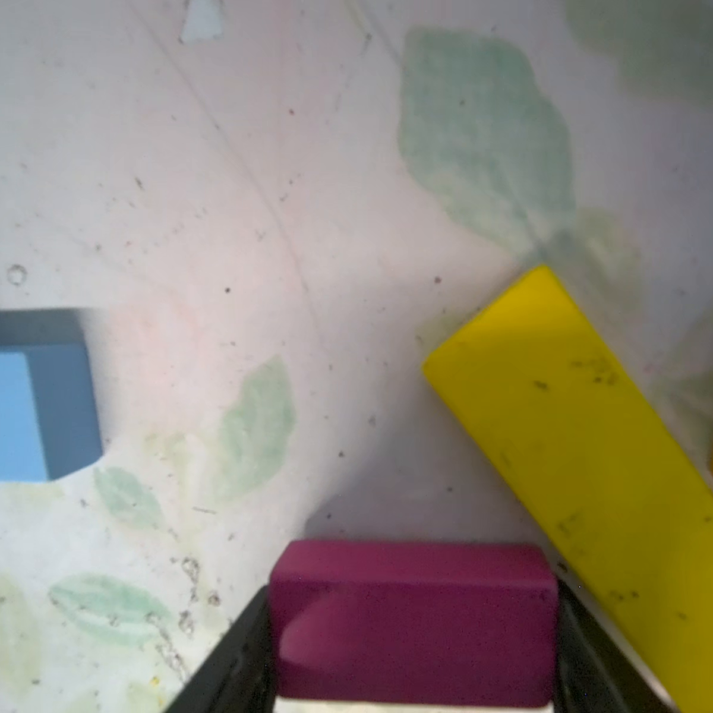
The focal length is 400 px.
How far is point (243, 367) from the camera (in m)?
0.095
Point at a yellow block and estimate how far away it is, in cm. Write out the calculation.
Position in the image: (539, 392)
Endpoints: (558, 548), (683, 455)
Apparent size = √((683 - 558)² + (548 - 455)²) = 156 px
Physical size ≈ 3.1 cm
Distance = focal length × physical size / apparent size = 400 × 3.1 / 156 = 7.9 cm
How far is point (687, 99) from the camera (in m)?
0.077
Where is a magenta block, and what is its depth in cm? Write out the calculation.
Position in the image: (401, 622)
Endpoints: (271, 620), (555, 626)
Apparent size = √((555 - 271)² + (626 - 620)²) = 284 px
Physical size ≈ 5.7 cm
Distance = focal length × physical size / apparent size = 400 × 5.7 / 284 = 8.0 cm
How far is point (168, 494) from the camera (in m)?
0.102
